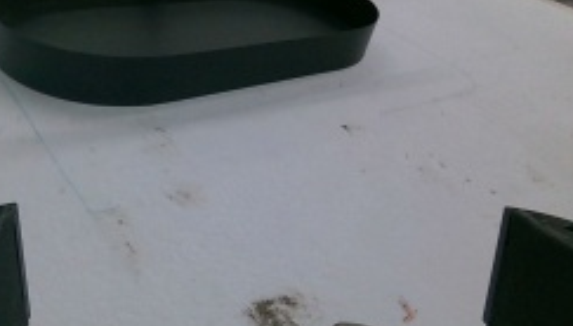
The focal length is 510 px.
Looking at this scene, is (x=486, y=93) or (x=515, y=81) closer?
(x=486, y=93)

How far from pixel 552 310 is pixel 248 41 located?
1.105 feet

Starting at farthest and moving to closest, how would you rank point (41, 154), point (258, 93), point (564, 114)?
point (564, 114) → point (258, 93) → point (41, 154)

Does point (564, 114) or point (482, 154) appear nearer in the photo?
point (482, 154)

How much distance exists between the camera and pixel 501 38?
0.537 m

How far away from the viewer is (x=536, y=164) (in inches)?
13.50

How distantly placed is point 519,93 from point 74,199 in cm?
35.6

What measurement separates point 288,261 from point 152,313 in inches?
2.55

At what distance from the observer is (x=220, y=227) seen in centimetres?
22.4

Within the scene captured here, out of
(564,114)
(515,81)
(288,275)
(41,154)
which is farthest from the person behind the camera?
(515,81)

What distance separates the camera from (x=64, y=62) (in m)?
0.260

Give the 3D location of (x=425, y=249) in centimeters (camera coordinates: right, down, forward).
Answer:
(6.3, 4.0, 24.8)

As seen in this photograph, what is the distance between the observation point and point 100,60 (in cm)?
26.1

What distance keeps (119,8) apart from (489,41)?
13.55 inches

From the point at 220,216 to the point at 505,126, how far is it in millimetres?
235

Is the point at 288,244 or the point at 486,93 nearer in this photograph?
the point at 288,244

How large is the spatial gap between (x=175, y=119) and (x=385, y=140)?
0.126 metres

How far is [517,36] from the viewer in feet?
1.832

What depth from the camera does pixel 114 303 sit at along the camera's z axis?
17.6cm

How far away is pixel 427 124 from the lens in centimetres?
35.2

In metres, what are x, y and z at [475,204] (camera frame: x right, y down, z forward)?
(0.098, 0.023, 0.290)

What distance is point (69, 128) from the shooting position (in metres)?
0.254

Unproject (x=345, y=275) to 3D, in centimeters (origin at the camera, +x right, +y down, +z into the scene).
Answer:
(2.4, 4.8, 22.0)
